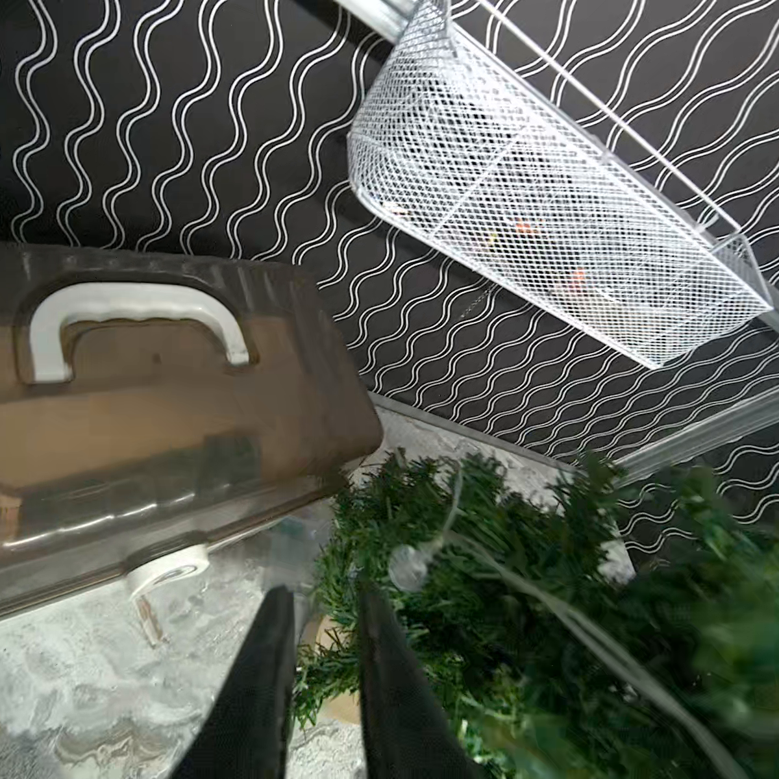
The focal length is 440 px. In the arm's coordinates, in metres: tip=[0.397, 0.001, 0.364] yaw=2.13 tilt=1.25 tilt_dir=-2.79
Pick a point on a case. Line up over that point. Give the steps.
Case: pixel (24, 417)
Going straight down, the gripper lands at: (87, 730)
Offset right in the picture ≈ -0.092 m
Offset up in the picture ≈ 0.099 m
Picture right, in the arm's axes = (cos(yaw), sin(yaw)) = (cos(2.13), sin(2.13)) = (-0.531, 0.848)
Picture up, in the arm's axes = (-sin(yaw), cos(yaw)) = (-0.848, -0.531)
Move = offset right × picture right + offset up × picture up = -0.092 × (-0.531, 0.848) + 0.099 × (-0.848, -0.531) = (-0.035, -0.131) m
Goal = tip + move = (0.397, 0.001) + (-0.035, -0.131) = (0.362, -0.130) m
Distance to move = √((-0.035)² + (-0.131)²) = 0.136 m
Lined up before moving (within 0.02 m)? 0.136 ≥ 0.02, so no
